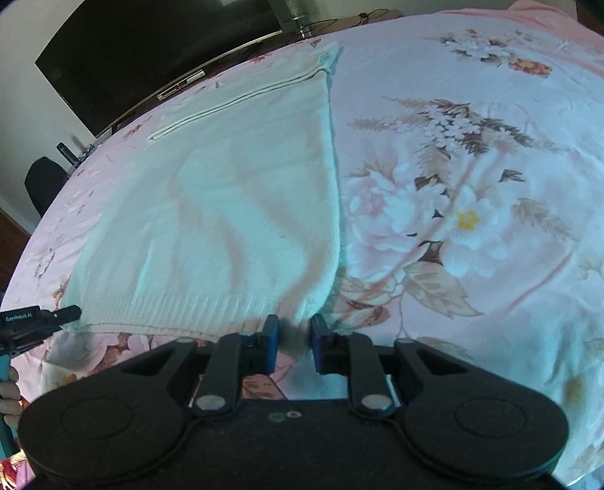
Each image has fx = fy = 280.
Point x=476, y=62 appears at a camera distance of 268 mm.
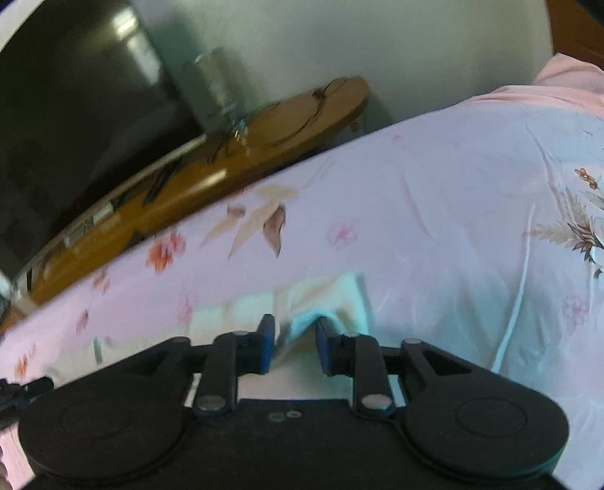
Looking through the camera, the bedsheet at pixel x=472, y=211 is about 204 mm away.
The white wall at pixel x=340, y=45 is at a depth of 751 mm.
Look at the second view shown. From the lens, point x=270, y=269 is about 242 mm away.
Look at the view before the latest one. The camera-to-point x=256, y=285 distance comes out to 186 mm.
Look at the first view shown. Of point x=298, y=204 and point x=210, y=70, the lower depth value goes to point x=298, y=204.
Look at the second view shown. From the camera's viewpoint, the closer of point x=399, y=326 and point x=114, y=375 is point x=114, y=375.
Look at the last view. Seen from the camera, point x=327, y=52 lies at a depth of 764 mm.
